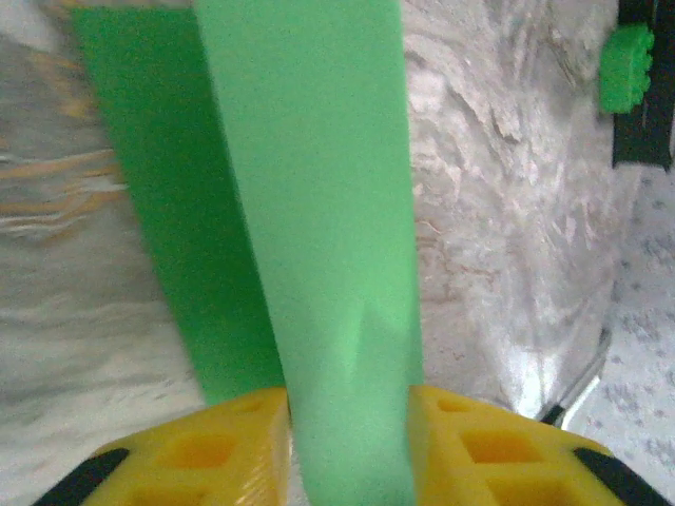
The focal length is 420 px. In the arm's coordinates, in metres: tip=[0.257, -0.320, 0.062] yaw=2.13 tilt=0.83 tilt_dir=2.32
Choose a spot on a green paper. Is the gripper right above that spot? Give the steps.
Green paper: pixel (308, 73)
Spot straight below the gripper: (236, 340)
Error right in the picture ≈ 0.000 m
Error up in the picture ≈ 0.070 m
Picture right, in the arm's axes = (cos(yaw), sin(yaw)) = (cos(2.13), sin(2.13)) = (-0.531, 0.848)
Picture up, in the arm's axes = (-sin(yaw), cos(yaw)) = (-0.848, -0.531)
Move = error right × picture right + error up × picture up = 0.000 × (-0.531, 0.848) + 0.070 × (-0.848, -0.531) = (-0.059, -0.037) m
New position = tip + move = (0.257, -0.320) + (-0.059, -0.037) = (0.198, -0.357) m
Distance to move = √((-0.059)² + (-0.037)²) = 0.070 m
Lined up (within 0.02 m)? 0.070 ≥ 0.02, so no
